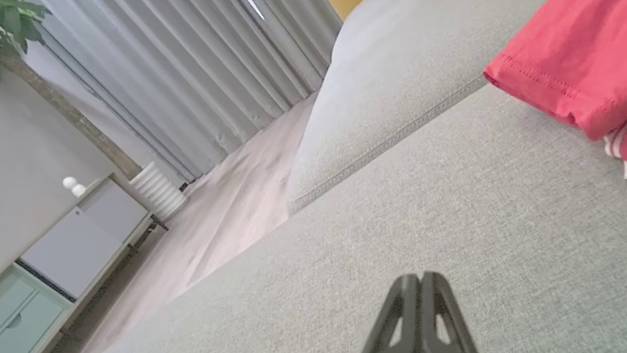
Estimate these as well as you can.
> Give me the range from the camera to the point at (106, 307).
265 cm from the camera.
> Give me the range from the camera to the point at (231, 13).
It's about 371 cm away.
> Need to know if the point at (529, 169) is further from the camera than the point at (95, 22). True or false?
false
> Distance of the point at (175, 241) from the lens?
280 cm, roughly.
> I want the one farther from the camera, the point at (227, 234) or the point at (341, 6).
The point at (341, 6) sits farther back.
